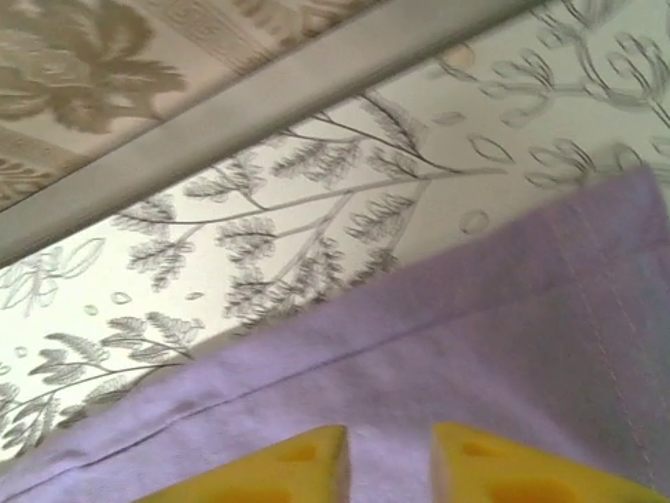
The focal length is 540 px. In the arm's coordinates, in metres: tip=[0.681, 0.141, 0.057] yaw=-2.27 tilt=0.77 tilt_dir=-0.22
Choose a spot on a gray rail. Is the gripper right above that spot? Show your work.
Gray rail: pixel (354, 66)
Going straight down, the gripper lands at: (438, 431)
Gap right in the image ≈ -0.022 m
Gap up in the image ≈ 0.094 m
Image right, in the arm's axes = (cos(yaw), sin(yaw)) = (cos(-2.27), sin(-2.27)) = (-0.644, -0.765)
Image up, in the arm's axes = (-sin(yaw), cos(yaw)) = (0.765, -0.644)
Move = gap right × image right + gap up × image up = -0.022 × (-0.644, -0.765) + 0.094 × (0.765, -0.644) = (0.086, -0.044) m
Goal = tip + move = (0.681, 0.141) + (0.086, -0.044) = (0.767, 0.097) m
Length of the move = √(0.086² + (-0.044)²) = 0.097 m
Lined up (within 0.02 m)? 0.097 ≥ 0.02, so no
